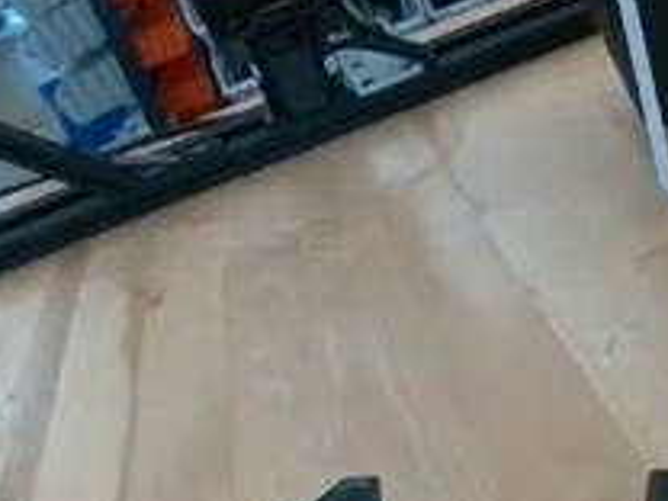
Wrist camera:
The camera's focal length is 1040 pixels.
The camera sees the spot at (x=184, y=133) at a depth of 85.7 cm.
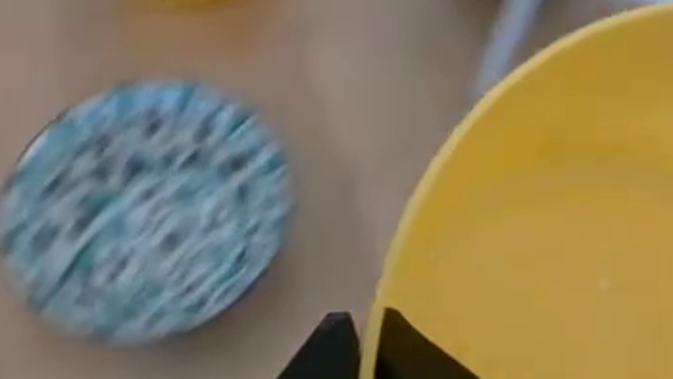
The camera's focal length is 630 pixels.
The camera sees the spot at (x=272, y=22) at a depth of 37.5 cm.
